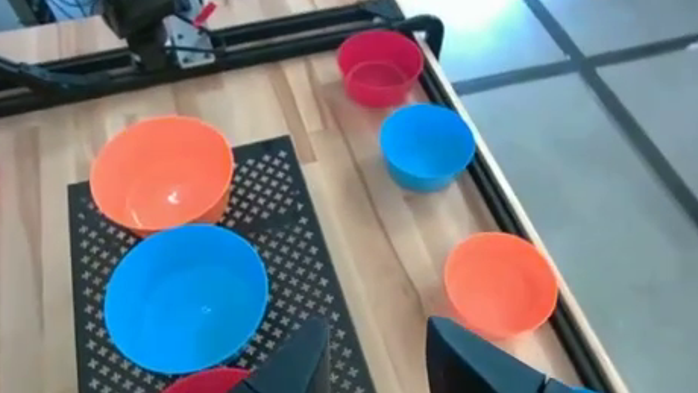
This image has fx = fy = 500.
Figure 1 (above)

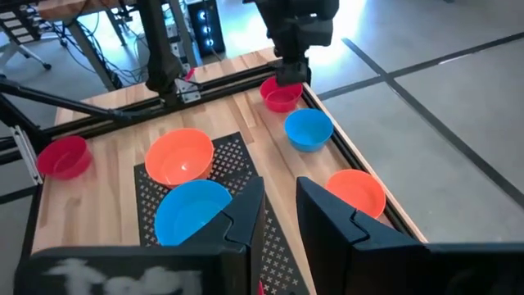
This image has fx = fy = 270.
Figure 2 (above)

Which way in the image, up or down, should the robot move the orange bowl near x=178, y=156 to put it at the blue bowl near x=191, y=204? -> down
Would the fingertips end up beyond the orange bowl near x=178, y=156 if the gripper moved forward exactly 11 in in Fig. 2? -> no
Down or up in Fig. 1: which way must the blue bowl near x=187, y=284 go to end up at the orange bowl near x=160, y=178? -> up
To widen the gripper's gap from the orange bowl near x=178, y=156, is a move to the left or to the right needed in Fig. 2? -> right
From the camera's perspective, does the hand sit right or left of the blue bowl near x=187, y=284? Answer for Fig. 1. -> right
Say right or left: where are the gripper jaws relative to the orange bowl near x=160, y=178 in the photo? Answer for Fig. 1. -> right
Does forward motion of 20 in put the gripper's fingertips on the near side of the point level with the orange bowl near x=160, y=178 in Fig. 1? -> no
